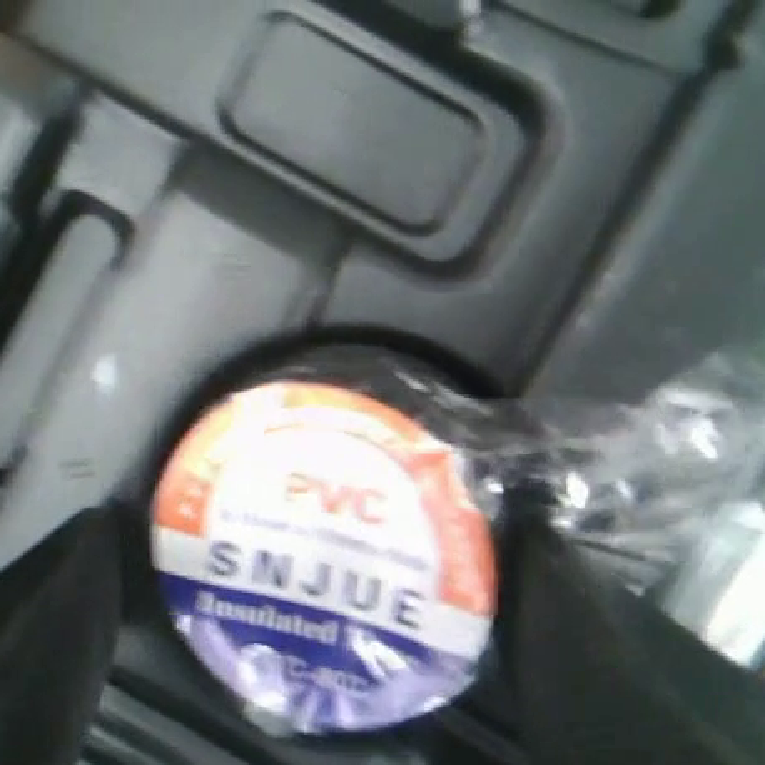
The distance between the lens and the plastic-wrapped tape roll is 4.4 inches.
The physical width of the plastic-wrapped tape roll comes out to 1.8 inches.
